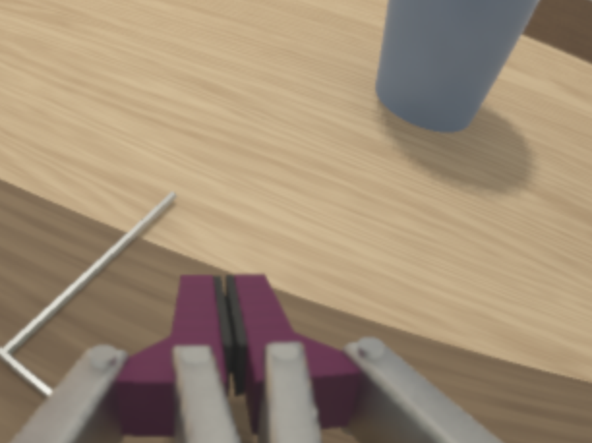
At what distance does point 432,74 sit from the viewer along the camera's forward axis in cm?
22.3

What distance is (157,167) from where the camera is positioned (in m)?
0.19

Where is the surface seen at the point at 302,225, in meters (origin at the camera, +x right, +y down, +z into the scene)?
(0.002, 0.001, 0.187)

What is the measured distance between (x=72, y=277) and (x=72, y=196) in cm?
3.7

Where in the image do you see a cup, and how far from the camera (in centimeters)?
[455, 4], 19.5 centimeters

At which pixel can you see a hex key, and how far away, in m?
(66, 296), 0.142 m

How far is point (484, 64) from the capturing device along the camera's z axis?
216 millimetres

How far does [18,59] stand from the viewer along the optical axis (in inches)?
8.79

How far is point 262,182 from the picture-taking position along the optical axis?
0.650 ft

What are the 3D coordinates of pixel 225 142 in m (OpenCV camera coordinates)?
(-0.029, -0.032, 0.210)

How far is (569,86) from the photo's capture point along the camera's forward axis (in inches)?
12.69

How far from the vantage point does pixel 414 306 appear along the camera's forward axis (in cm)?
17.2

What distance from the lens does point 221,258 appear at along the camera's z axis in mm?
170
